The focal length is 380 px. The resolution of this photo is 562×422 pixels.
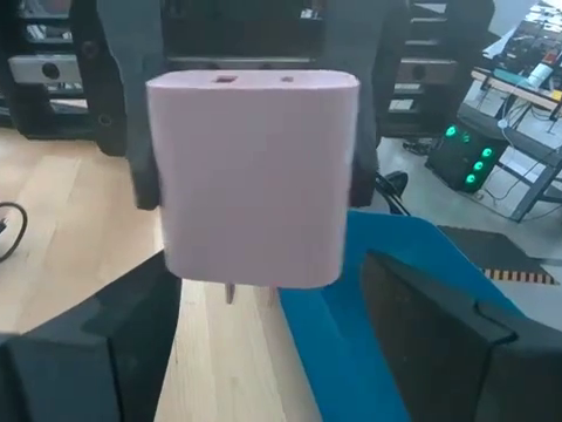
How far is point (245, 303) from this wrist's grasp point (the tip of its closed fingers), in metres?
0.244

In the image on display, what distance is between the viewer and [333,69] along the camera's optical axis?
11.3cm

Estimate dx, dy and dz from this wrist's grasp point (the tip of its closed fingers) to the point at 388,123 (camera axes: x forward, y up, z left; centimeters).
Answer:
(6.1, 5.6, -4.6)

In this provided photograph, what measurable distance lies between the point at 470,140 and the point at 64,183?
3406mm

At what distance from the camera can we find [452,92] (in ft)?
0.536

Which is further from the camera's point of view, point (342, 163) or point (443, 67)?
point (443, 67)

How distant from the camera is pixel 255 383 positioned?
0.915 feet

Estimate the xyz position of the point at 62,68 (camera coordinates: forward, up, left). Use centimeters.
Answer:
(13.8, 5.5, 8.4)

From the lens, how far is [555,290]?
239.3 centimetres

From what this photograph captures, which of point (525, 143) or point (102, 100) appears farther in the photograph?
point (525, 143)

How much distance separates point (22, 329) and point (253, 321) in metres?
0.177

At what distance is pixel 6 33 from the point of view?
0.132 metres

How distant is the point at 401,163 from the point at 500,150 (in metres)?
0.758

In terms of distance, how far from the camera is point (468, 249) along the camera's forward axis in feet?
8.294

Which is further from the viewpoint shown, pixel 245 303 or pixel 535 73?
pixel 535 73

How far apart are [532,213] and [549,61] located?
1262 millimetres

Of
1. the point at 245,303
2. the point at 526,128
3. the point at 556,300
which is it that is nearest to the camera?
the point at 245,303

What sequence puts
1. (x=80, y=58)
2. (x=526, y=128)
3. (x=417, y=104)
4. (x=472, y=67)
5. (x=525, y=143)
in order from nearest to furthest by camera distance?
(x=80, y=58), (x=472, y=67), (x=417, y=104), (x=525, y=143), (x=526, y=128)

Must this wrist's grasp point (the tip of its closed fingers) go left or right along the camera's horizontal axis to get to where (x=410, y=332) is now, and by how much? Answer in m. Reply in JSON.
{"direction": "right", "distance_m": 0.027}

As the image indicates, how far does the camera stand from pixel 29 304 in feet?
0.896

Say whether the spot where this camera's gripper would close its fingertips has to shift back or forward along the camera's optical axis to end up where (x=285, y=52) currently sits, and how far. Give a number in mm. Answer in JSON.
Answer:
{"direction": "forward", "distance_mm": 39}

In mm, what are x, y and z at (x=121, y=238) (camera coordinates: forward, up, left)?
(365, -27, 159)

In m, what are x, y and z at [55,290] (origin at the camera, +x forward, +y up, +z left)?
(0.291, -0.064, 0.182)

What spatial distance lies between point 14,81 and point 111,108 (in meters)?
0.043

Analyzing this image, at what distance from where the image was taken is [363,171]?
3.44 inches

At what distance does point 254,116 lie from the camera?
0.071 metres

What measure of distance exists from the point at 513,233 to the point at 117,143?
327.6 centimetres
